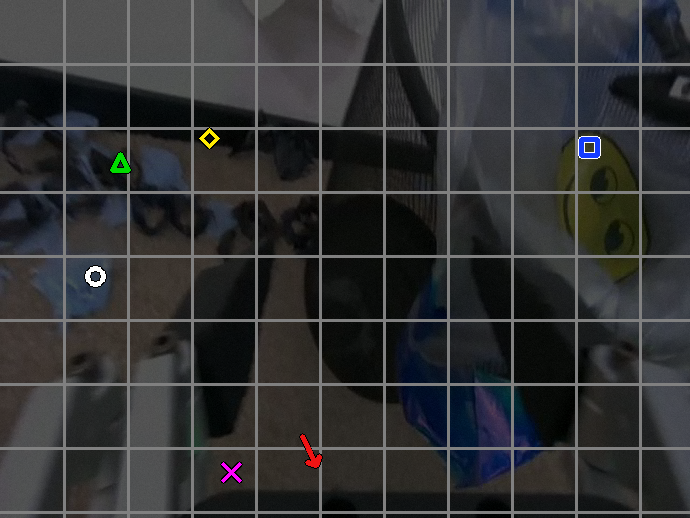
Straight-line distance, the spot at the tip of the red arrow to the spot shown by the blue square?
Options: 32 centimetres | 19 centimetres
32 centimetres
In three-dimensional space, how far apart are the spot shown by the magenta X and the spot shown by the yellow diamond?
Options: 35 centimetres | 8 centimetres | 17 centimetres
35 centimetres
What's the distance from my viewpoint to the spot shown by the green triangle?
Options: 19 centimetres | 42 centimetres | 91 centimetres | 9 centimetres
42 centimetres
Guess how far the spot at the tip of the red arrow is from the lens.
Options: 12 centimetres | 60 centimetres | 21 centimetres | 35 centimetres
35 centimetres
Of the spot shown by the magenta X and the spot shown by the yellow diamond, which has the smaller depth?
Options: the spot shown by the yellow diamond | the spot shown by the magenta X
the spot shown by the magenta X
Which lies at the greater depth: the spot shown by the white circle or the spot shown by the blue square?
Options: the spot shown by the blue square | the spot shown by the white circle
the spot shown by the white circle
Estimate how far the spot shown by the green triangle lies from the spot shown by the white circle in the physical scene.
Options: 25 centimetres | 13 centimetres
13 centimetres
